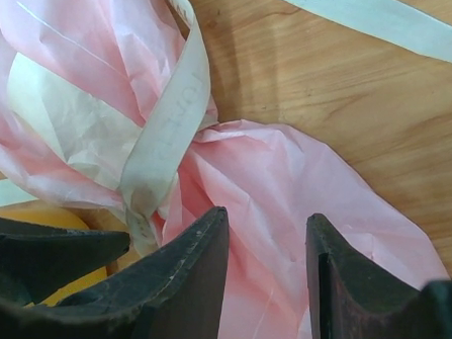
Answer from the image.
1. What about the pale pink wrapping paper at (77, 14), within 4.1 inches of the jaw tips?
no
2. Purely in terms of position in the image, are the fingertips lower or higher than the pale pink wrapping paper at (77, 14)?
lower
